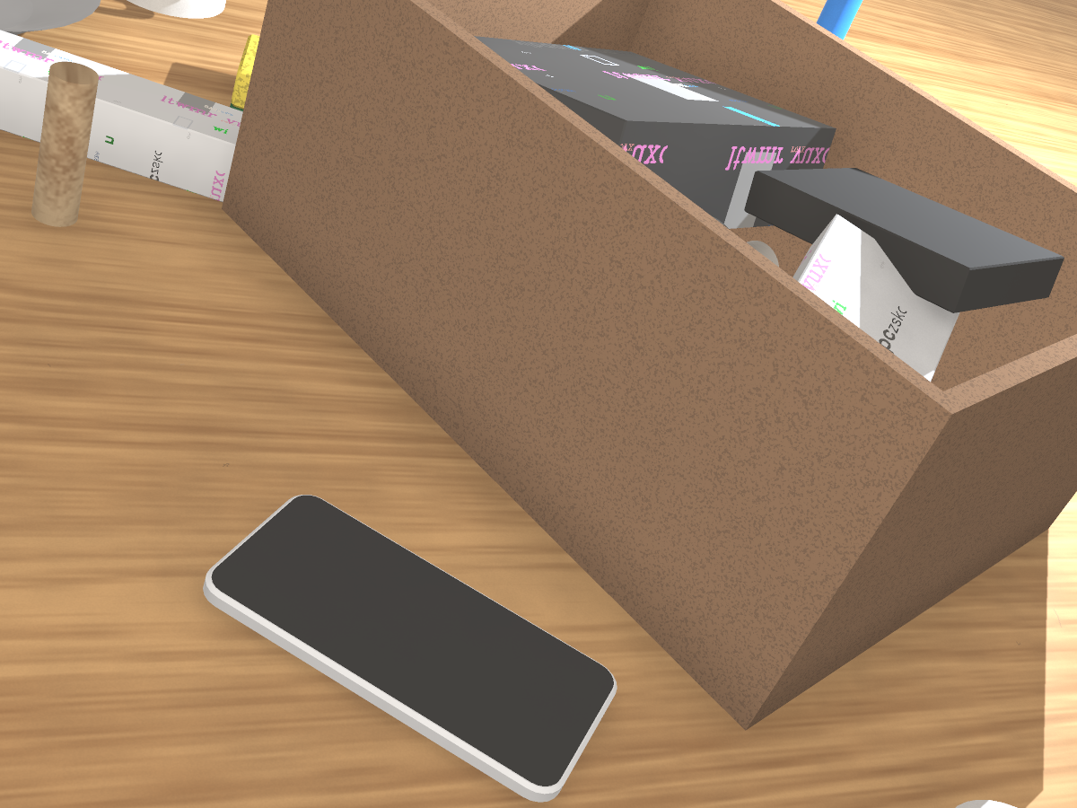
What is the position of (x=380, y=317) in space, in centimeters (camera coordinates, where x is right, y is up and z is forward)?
(-7.8, 4.3, 64.1)

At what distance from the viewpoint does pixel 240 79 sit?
793 millimetres

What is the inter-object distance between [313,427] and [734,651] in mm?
214

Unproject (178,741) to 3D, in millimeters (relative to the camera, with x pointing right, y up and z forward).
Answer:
(-122, -114, 440)

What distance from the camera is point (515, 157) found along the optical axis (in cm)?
55.5

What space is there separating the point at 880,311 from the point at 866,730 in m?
0.186

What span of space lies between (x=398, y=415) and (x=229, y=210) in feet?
0.576

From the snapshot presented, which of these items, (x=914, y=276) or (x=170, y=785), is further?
(x=914, y=276)

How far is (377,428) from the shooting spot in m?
0.610

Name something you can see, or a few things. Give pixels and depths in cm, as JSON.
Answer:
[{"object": "cylinder", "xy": [64, 143], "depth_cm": 62.5}]

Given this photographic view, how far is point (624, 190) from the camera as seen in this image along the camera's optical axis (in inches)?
20.38

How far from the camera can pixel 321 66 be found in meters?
0.632

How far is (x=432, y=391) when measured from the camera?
24.64 inches

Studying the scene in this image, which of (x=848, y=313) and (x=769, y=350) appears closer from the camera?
(x=769, y=350)

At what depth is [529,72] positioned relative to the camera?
0.662 metres

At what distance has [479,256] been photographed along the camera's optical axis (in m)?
0.583

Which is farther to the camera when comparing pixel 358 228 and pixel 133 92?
pixel 133 92

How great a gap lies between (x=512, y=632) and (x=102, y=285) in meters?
0.271
